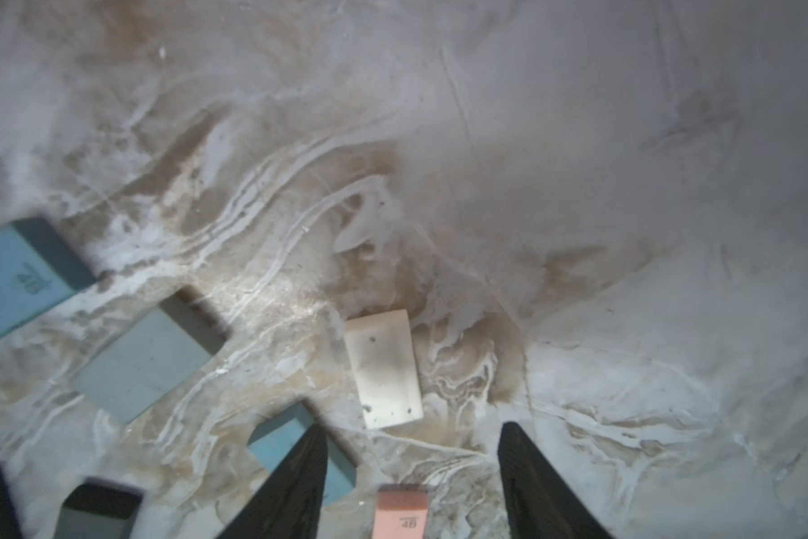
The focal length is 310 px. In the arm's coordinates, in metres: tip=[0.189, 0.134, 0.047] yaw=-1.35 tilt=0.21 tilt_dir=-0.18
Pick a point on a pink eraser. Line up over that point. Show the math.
Pink eraser: pixel (401, 506)
Where the gripper would land: (411, 383)
Offset right in the image: about -0.004 m
Offset up in the image: about -0.066 m
Image right, in the arm's axes = (cos(yaw), sin(yaw)) = (cos(-1.35), sin(-1.35)) = (0.219, -0.976)
Image up, in the arm's axes = (-sin(yaw), cos(yaw)) = (0.976, 0.219)
Move = offset right * image right + offset up * image up = -0.004 * (0.219, -0.976) + (-0.066) * (0.976, 0.219) = (-0.065, -0.011) m
Goal = tip + move = (0.189, 0.134) + (-0.065, -0.011) = (0.124, 0.123) m
Distance to move = sqrt((-0.065)^2 + (-0.011)^2) = 0.066 m
Lined up to begin with (within 0.02 m)? 0.066 >= 0.02, so no
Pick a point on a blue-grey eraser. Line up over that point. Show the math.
Blue-grey eraser: pixel (275, 436)
Where the gripper would land: (411, 383)
Offset right in the image: about -0.055 m
Offset up in the image: about -0.020 m
Image right, in the arm's axes = (cos(yaw), sin(yaw)) = (cos(-1.35), sin(-1.35)) = (0.219, -0.976)
Image up, in the arm's axes = (-sin(yaw), cos(yaw)) = (0.976, 0.219)
Move = offset right * image right + offset up * image up = -0.055 * (0.219, -0.976) + (-0.020) * (0.976, 0.219) = (-0.032, 0.049) m
Goal = tip + move = (0.189, 0.134) + (-0.032, 0.049) = (0.157, 0.183) m
Distance to move = sqrt((-0.032)^2 + 0.049^2) = 0.059 m
Lined up to begin with (within 0.02 m)? 0.059 >= 0.02, so no
